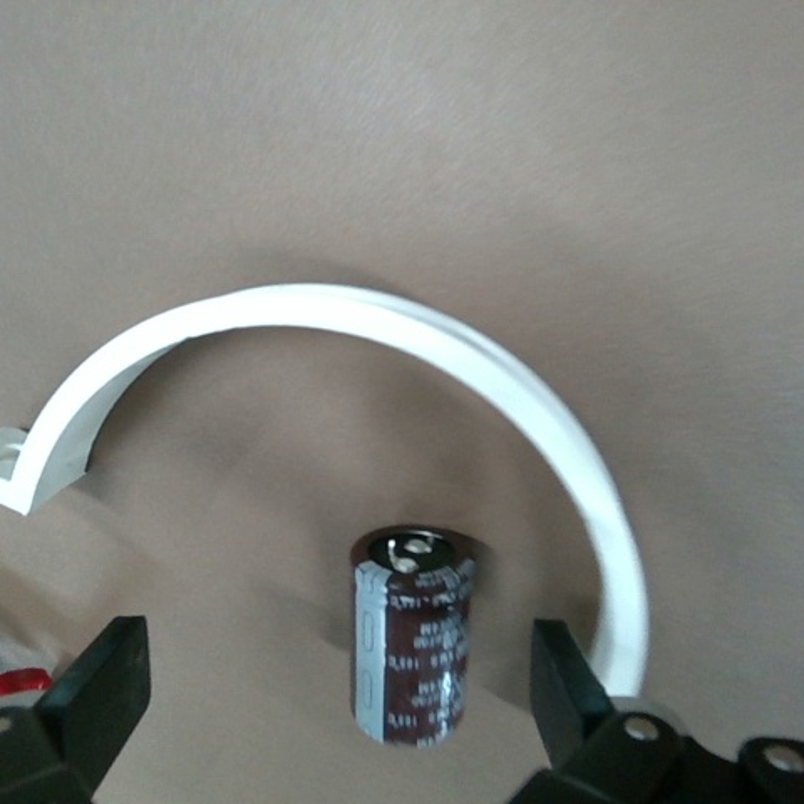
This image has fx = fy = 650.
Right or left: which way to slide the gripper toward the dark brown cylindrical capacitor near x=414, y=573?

With respect to the fingers, the dark brown cylindrical capacitor near x=414, y=573 is located on the right.

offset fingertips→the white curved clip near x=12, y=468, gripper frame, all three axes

Seen from the gripper's frame, the fingertips reach the white curved clip near x=12, y=468 by moving 3.4 inches left, 1.8 inches up and 0.3 inches forward.

